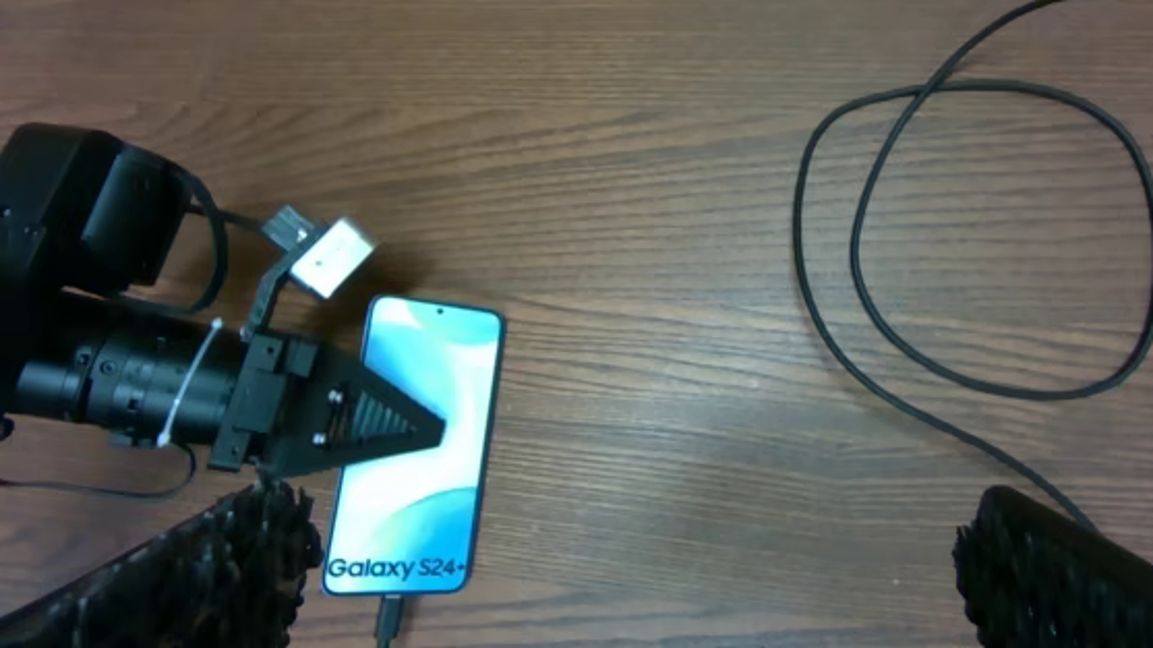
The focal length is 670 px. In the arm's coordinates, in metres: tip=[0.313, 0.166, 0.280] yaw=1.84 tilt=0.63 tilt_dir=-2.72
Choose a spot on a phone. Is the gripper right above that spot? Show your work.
Phone: at (408, 493)
Spot straight below the gripper: (704, 435)
Offset right in the image ≈ -0.162 m
Offset up in the image ≈ -0.034 m
Image right, in the arm's axes = (cos(yaw), sin(yaw)) = (cos(1.84), sin(1.84)) = (-0.266, 0.964)
Image up, in the arm's axes = (-sin(yaw), cos(yaw)) = (-0.964, -0.266)
Move = offset right × image right + offset up × image up = -0.162 × (-0.266, 0.964) + (-0.034) × (-0.964, -0.266) = (0.076, -0.147) m
Target = tip + move = (0.313, 0.166) + (0.076, -0.147) = (0.389, 0.019) m
Length of the move = √(0.076² + (-0.147)²) = 0.165 m
Lined up (within 0.02 m)? 0.165 ≥ 0.02, so no
